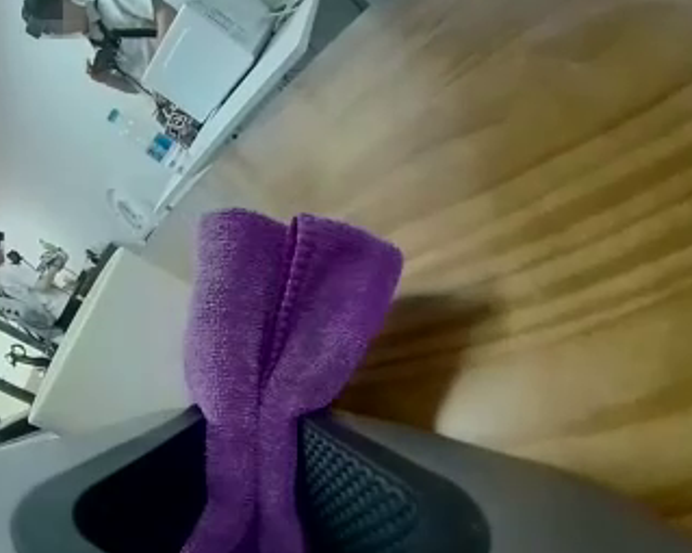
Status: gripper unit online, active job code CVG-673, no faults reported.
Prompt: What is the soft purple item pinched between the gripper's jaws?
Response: a cloth or towel

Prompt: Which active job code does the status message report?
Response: The active job code is CVG-673.

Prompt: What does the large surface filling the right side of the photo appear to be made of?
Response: wood

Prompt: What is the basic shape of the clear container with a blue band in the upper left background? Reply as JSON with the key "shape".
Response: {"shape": "cylinder"}

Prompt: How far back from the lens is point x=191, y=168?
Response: About 68.7 cm

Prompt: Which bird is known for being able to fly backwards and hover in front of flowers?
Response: the hummingbird

